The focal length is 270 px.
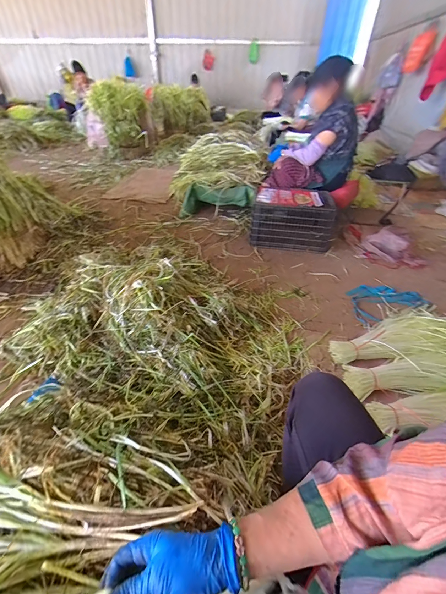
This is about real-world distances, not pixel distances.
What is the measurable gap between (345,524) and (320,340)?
85.9 cm

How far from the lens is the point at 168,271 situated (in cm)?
113.5

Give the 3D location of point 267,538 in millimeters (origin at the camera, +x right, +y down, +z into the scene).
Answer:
(47, 257, 288)

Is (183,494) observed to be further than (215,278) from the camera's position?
No

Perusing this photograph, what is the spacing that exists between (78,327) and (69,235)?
35.86 inches

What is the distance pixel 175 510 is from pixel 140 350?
1.966ft

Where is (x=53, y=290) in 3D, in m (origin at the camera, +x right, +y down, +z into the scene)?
(-0.777, -0.032, 1.243)

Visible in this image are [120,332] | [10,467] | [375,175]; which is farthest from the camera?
[375,175]

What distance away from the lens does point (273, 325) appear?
1.16m

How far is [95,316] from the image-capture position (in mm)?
1004

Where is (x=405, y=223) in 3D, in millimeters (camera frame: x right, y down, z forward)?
(1371, -553, 2035)

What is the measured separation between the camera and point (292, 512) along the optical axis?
0.989 ft

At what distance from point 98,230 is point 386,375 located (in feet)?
5.69

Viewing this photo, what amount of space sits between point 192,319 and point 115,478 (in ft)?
2.00

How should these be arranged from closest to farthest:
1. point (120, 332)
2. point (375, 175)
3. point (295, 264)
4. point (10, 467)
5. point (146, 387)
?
1. point (10, 467)
2. point (146, 387)
3. point (120, 332)
4. point (295, 264)
5. point (375, 175)

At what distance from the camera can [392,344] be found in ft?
3.29

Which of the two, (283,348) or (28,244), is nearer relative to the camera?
(283,348)

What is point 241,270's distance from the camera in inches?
57.87

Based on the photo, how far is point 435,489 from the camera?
0.22 meters

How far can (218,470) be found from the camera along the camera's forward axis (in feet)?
1.84

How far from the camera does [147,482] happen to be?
1.459 feet

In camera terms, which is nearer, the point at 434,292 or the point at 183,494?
the point at 183,494

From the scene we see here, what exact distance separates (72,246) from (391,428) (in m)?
1.64
